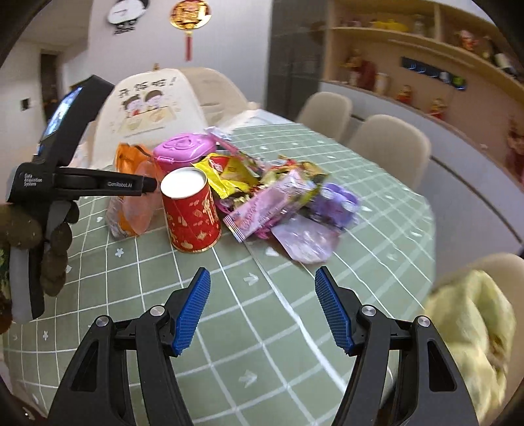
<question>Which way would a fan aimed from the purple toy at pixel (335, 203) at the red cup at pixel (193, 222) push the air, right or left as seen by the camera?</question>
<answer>left</answer>
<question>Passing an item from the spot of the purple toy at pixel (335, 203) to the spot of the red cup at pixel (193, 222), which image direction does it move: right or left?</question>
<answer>left</answer>
